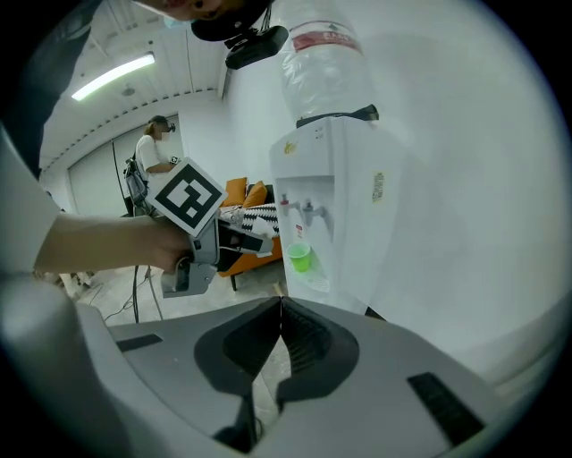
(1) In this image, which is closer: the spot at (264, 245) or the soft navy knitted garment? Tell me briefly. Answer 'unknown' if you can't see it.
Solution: unknown
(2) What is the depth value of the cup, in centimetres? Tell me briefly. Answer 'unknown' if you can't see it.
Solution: The cup sits 37.7 cm from the camera.
